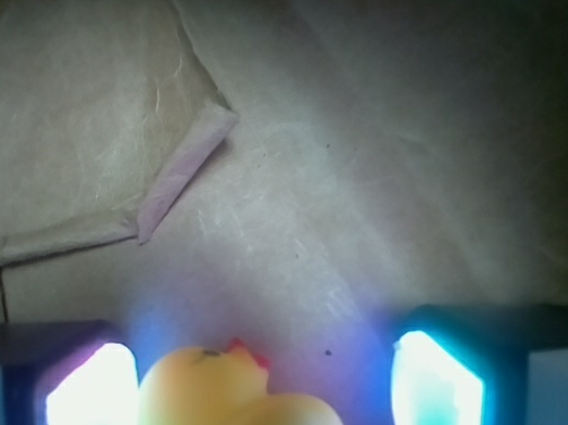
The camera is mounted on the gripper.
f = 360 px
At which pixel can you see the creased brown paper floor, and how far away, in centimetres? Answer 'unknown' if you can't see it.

329,169, 6.4 centimetres

